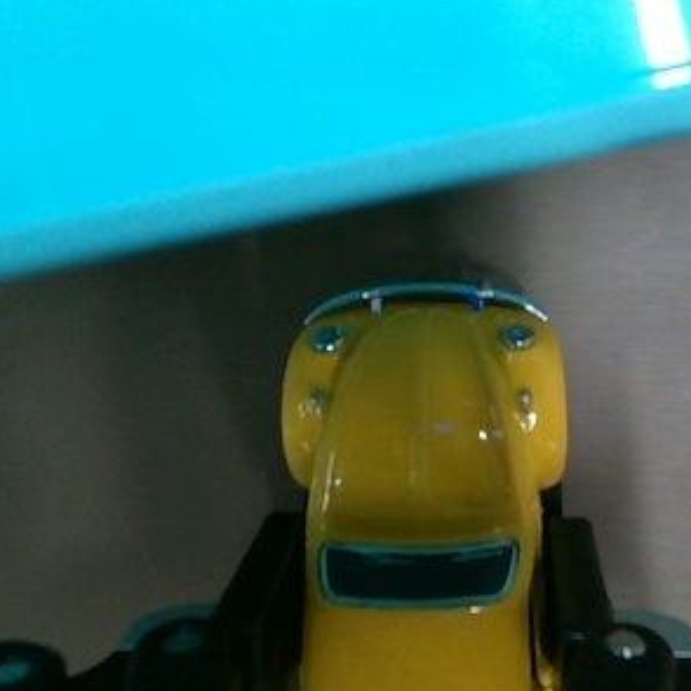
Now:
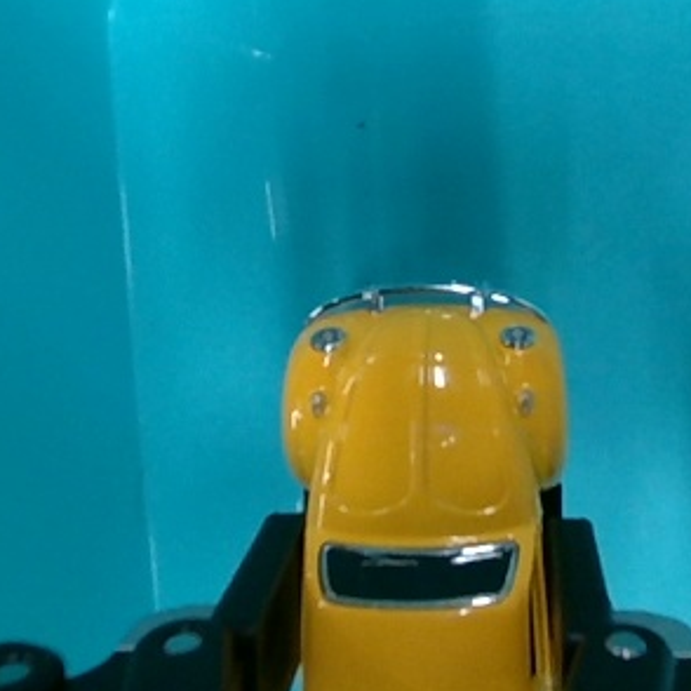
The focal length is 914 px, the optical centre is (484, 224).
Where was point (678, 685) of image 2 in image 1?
on the gripper
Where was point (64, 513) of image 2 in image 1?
out of view
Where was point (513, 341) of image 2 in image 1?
moved
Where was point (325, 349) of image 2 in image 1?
moved
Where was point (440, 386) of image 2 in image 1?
moved
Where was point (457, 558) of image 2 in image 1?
moved
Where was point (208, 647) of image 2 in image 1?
on the gripper
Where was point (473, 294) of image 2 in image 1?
moved
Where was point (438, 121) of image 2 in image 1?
out of view
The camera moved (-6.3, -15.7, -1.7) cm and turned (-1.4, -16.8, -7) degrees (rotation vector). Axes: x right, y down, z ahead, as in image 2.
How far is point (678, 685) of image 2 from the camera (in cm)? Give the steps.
In image 1: it moves with the camera, so can't triangulate
Estimated depth ≈ 11.6 cm
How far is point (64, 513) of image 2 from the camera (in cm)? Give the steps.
In image 1: out of view, so can't triangulate
Estimated depth ≈ 21.2 cm
